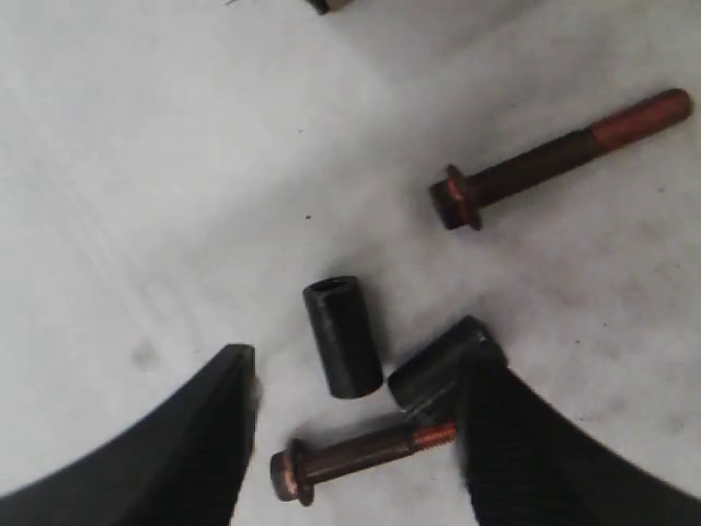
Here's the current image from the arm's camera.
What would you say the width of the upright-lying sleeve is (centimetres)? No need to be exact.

2

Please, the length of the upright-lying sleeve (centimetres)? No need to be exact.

4

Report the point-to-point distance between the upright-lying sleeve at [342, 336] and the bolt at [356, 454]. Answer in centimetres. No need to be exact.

4

